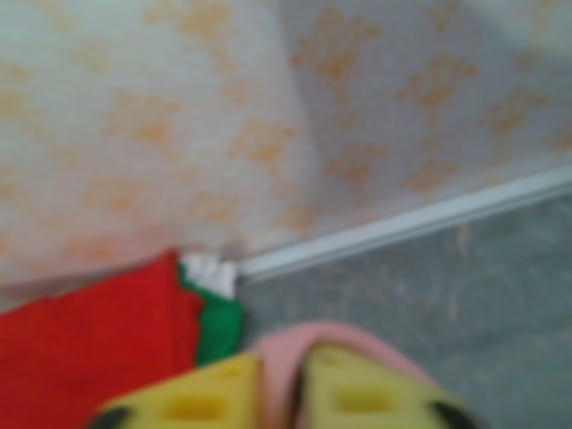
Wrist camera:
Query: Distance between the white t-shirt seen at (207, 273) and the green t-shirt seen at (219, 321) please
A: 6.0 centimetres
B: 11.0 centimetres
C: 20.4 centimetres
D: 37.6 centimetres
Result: A
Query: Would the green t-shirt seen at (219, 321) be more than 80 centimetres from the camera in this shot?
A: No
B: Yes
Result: A
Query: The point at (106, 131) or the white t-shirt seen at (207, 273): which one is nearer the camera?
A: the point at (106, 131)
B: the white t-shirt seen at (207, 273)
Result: A
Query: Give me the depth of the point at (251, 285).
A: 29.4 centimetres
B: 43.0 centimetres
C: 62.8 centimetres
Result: B
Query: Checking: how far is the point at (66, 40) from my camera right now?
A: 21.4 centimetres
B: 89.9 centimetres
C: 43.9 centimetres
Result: A
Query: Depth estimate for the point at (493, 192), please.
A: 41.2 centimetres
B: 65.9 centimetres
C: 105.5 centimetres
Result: A
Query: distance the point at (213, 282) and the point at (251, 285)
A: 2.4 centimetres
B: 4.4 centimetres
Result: B
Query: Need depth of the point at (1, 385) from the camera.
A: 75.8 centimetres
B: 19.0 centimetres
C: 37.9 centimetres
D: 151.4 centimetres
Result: C
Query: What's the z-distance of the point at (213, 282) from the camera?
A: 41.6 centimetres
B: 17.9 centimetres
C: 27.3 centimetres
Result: A
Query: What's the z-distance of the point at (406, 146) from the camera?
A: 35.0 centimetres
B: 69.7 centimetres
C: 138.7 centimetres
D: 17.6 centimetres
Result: A
